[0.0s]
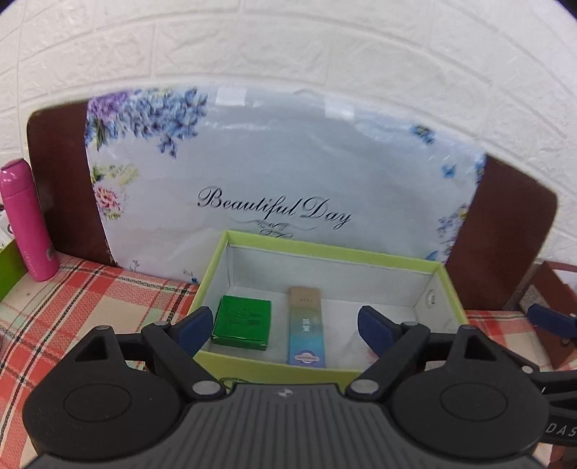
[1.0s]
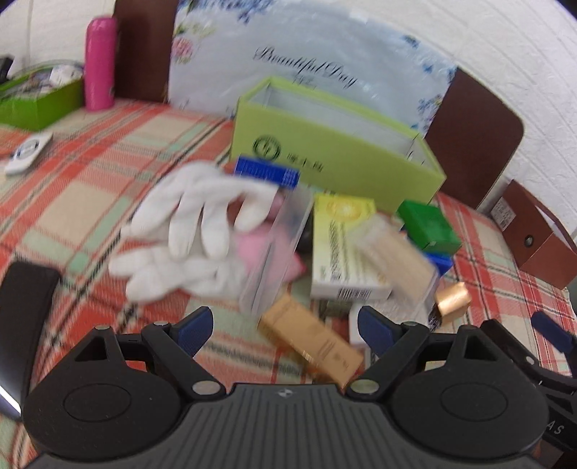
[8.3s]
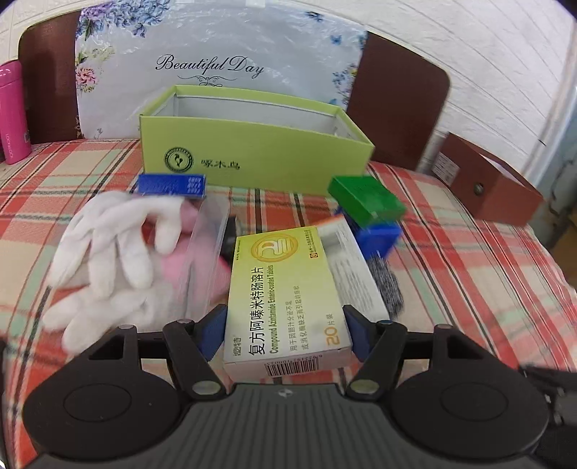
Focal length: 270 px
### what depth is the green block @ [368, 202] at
Around 24 centimetres.

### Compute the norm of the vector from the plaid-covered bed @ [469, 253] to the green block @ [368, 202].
Around 25 centimetres.

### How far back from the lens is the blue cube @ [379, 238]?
Around 25 centimetres.

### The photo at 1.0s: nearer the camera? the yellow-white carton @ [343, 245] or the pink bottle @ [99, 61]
The yellow-white carton.

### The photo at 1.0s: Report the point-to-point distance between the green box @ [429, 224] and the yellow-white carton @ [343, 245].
Around 10 centimetres.

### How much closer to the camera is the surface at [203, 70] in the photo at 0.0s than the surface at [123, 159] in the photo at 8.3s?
9 centimetres.

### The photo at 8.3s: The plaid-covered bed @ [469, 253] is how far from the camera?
Around 35 centimetres.

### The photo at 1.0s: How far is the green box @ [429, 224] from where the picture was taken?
Around 25 centimetres.

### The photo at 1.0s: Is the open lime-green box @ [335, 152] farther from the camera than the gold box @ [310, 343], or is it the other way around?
The open lime-green box.

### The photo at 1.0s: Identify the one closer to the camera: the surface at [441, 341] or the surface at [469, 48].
The surface at [441, 341].

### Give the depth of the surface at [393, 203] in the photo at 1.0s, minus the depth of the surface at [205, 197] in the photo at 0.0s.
5 centimetres.

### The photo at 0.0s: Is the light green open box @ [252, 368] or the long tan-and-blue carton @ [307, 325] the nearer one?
The light green open box.

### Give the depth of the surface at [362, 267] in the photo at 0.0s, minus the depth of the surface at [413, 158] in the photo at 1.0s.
-8 centimetres.

